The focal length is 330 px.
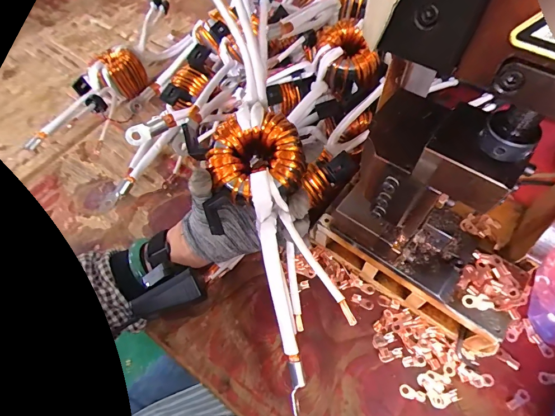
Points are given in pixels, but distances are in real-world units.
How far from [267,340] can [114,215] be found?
0.28 meters

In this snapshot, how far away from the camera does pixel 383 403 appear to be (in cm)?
33.1

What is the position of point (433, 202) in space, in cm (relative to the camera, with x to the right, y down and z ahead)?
(11.3, -0.4, 24.0)

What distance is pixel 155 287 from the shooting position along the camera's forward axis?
0.33 m

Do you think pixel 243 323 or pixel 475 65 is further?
pixel 243 323

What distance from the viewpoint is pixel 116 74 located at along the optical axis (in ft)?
1.85

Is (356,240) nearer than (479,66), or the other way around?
(479,66)

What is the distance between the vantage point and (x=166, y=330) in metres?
0.38

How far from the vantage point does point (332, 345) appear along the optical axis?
0.36 metres

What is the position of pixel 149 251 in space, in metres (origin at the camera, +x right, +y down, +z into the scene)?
(-0.140, 0.048, 0.362)

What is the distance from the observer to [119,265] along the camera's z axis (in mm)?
365

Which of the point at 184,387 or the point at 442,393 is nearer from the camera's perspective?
the point at 442,393

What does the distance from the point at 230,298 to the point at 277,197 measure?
0.18 meters

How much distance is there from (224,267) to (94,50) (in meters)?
0.62

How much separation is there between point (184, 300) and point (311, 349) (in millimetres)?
150

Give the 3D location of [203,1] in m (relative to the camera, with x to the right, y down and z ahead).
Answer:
(-0.175, -0.486, 0.776)

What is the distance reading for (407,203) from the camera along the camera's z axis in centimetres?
25.4

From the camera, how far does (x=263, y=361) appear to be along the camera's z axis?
356 millimetres

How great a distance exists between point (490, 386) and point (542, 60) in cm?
32.6

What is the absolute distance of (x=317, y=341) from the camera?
14.44 inches

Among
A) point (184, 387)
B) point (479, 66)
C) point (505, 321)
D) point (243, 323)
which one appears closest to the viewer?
point (479, 66)

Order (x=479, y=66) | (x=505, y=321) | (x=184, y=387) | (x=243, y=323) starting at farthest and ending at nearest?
1. (x=184, y=387)
2. (x=243, y=323)
3. (x=505, y=321)
4. (x=479, y=66)

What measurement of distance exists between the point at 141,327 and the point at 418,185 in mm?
319
